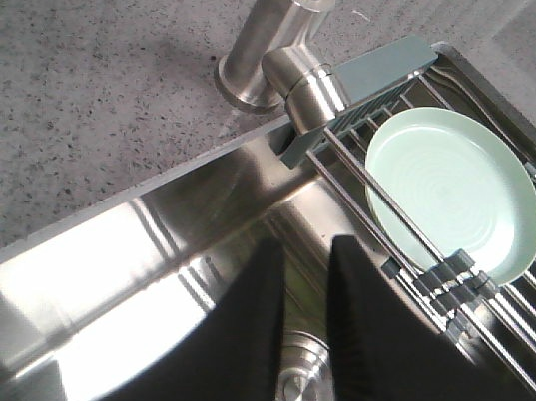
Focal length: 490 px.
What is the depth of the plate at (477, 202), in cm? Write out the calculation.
Actual span ≈ 18.3 cm
Endpoints: (397, 113), (531, 262)
Span in pixels = √((531 - 397)² + (262 - 113)²) = 200 px
Depth = focal length · actual span / span in pixels = 490 · 18.3 / 200 = 44.8 cm
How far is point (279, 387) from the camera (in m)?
0.37
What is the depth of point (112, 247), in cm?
30.3
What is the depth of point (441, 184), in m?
0.48
